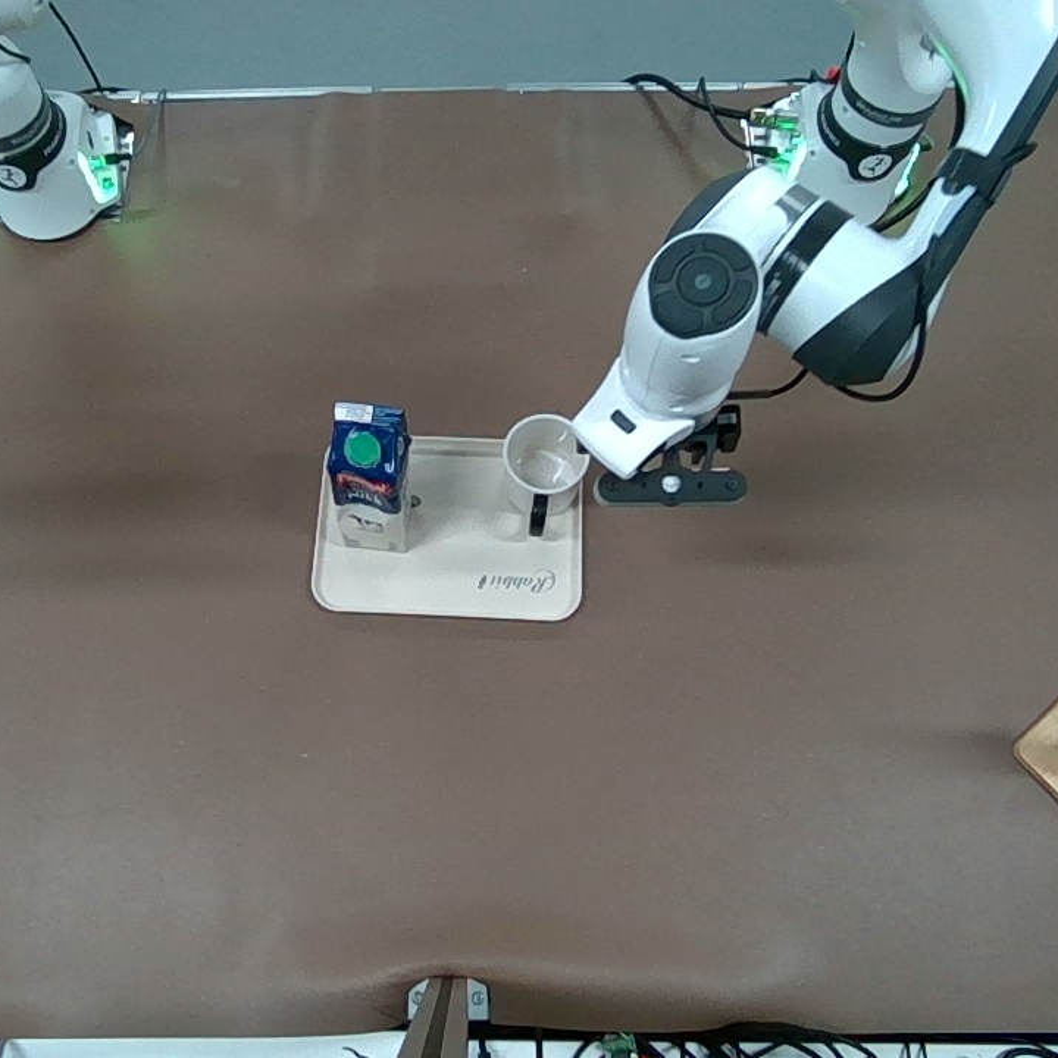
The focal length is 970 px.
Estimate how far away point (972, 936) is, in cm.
96.8
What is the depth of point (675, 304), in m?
0.613
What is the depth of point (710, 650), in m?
1.071
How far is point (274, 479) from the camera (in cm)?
115.9
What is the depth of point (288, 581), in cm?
111.5
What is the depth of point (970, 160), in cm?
60.9
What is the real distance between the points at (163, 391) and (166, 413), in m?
0.034
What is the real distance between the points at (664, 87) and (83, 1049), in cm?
136.7
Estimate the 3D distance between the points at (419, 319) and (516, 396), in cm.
16.2
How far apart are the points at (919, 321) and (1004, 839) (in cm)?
64.8
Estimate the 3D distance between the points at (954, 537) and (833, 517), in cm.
13.9
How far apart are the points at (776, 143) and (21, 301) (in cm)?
100.9
